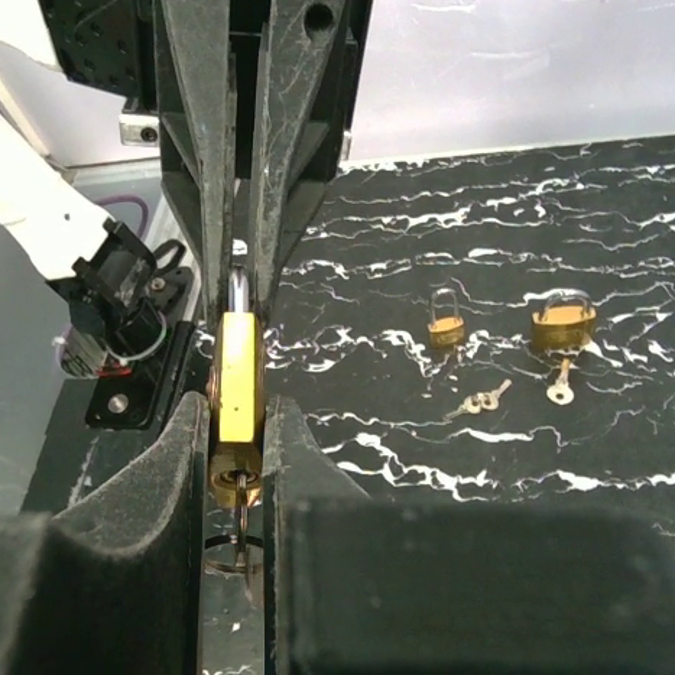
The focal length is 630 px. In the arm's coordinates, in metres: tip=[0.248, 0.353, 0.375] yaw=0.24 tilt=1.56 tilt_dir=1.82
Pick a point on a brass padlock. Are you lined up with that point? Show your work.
Brass padlock: pixel (239, 369)
Where the gripper would land if lowered vertically: (244, 408)
Offset right in the picture ≈ 0.004 m
Offset up in the picture ≈ -0.003 m
Picture right, in the arm's axes = (cos(yaw), sin(yaw)) = (cos(0.24), sin(0.24)) = (0.971, 0.238)
Picture up, in the arm's axes = (-sin(yaw), cos(yaw)) = (-0.238, 0.971)
Move = offset right × picture right + offset up × picture up = 0.004 × (0.971, 0.238) + (-0.003) × (-0.238, 0.971) = (0.005, -0.002) m
New position = tip + move = (0.248, 0.353) + (0.005, -0.002) = (0.253, 0.351) m
Length of the move = √(0.005² + (-0.002)²) = 0.005 m
Lined up (within 0.02 m)? 0.005 < 0.02, so yes
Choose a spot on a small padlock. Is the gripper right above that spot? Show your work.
Small padlock: pixel (447, 325)
Where the gripper would land if lowered vertically: (244, 408)
Offset right in the picture ≈ 0.087 m
Offset up in the picture ≈ 0.268 m
Picture right, in the arm's axes = (cos(yaw), sin(yaw)) = (cos(0.24), sin(0.24)) = (0.971, 0.238)
Picture up, in the arm's axes = (-sin(yaw), cos(yaw)) = (-0.238, 0.971)
Move = offset right × picture right + offset up × picture up = 0.087 × (0.971, 0.238) + 0.268 × (-0.238, 0.971) = (0.021, 0.281) m
New position = tip + move = (0.248, 0.353) + (0.021, 0.281) = (0.269, 0.634) m
Length of the move = √(0.021² + 0.281²) = 0.282 m
Lined up (within 0.02 m)? 0.282 ≥ 0.02, so no
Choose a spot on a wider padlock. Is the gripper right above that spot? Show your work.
Wider padlock: pixel (564, 323)
Where the gripper would land if lowered vertically: (244, 408)
Offset right in the picture ≈ 0.175 m
Offset up in the picture ≈ 0.240 m
Picture right, in the arm's axes = (cos(yaw), sin(yaw)) = (cos(0.24), sin(0.24)) = (0.971, 0.238)
Picture up, in the arm's axes = (-sin(yaw), cos(yaw)) = (-0.238, 0.971)
Move = offset right × picture right + offset up × picture up = 0.175 × (0.971, 0.238) + 0.240 × (-0.238, 0.971) = (0.113, 0.275) m
New position = tip + move = (0.248, 0.353) + (0.113, 0.275) = (0.361, 0.628) m
Length of the move = √(0.113² + 0.275²) = 0.297 m
Lined up (within 0.02 m)? 0.297 ≥ 0.02, so no
